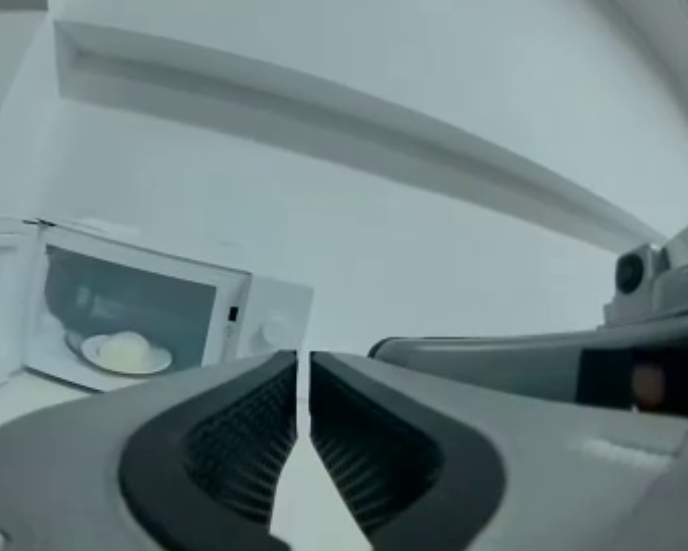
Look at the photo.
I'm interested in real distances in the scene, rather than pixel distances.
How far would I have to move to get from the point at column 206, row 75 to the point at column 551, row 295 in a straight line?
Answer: 152.7 cm.
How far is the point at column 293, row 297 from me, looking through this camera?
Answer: 44.8 cm.
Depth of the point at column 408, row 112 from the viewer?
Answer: 73.7 cm.
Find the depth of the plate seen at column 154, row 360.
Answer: 47.1 cm.
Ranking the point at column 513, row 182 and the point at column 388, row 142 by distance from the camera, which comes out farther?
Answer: The point at column 513, row 182.
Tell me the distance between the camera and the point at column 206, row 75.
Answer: 66.4 cm.
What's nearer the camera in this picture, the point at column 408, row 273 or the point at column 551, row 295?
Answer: The point at column 408, row 273.
